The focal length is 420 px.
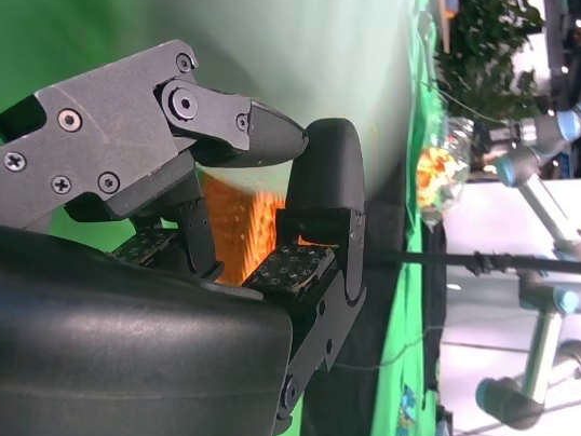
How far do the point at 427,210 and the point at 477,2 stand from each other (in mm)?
3840

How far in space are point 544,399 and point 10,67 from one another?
151.1cm

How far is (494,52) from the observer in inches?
161.23

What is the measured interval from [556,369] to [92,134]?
5.753 feet

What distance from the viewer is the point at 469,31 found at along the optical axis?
13.084 feet

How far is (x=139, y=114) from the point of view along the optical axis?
0.09 m

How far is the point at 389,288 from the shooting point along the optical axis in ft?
2.96

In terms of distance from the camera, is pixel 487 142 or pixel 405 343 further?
pixel 487 142

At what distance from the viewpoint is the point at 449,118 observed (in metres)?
1.07

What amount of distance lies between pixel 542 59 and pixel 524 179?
4.17 metres

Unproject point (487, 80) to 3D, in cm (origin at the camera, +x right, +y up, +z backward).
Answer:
(193.2, 135.0, -404.6)

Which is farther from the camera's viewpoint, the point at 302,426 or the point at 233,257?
the point at 302,426

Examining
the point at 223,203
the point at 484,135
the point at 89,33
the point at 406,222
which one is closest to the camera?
the point at 89,33

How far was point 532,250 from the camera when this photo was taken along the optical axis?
1767 millimetres

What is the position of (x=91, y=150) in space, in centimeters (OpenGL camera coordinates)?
(-3.7, 1.3, -7.8)

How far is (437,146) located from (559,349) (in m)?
0.99

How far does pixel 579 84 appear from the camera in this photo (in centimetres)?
490.3

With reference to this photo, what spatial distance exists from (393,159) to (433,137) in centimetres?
13.2

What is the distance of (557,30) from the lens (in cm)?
478.6

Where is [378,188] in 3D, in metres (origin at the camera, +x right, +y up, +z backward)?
(0.204, 0.069, -0.972)

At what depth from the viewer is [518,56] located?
13.559ft

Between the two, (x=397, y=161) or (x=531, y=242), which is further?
(x=531, y=242)

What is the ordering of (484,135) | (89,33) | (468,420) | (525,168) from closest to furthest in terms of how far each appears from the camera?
(89,33) < (484,135) < (525,168) < (468,420)
